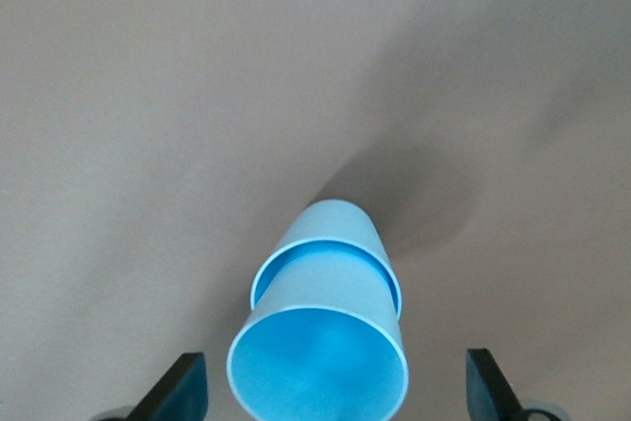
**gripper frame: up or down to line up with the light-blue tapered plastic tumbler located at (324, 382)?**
down

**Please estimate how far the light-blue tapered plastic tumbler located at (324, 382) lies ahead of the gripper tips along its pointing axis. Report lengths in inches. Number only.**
1.0

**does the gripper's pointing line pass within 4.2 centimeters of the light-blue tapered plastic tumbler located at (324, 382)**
yes

